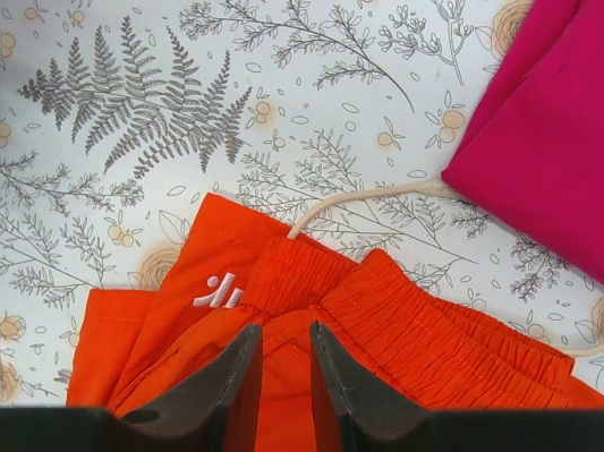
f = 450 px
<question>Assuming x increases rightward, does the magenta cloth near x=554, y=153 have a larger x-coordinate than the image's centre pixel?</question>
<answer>yes</answer>
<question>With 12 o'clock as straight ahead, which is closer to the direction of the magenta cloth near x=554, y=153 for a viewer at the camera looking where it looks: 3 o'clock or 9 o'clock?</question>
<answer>3 o'clock</answer>
